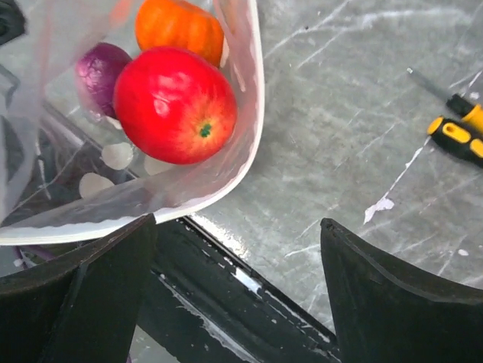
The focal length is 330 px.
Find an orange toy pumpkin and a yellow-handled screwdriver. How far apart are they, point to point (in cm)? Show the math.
Orange toy pumpkin: pixel (174, 24), depth ≈ 27.3 cm
Yellow-handled screwdriver: pixel (455, 137), depth ≈ 27.8 cm
Offset in the image plane ≈ 25.4 cm
Depth offset = 27.8 - 27.3 = 0.5 cm
Total distance = √(offset in the image plane² + depth offset²) = √(25.4² + 0.5²) = 25.4 cm
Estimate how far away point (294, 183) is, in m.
0.328
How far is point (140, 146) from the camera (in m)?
0.227
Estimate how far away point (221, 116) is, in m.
0.217
